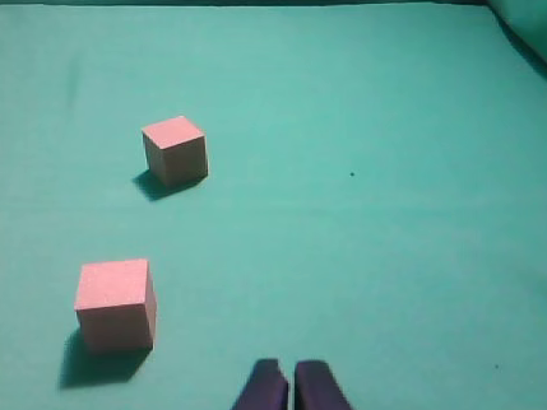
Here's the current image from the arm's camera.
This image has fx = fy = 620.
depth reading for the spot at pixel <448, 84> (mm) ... 463
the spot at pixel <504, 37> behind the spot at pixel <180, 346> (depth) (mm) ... 253
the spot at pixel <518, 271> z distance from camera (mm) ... 303
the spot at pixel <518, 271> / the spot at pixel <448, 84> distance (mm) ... 201
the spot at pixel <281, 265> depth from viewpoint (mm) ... 314
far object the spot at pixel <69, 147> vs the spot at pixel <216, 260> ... spot at pixel <69, 147>
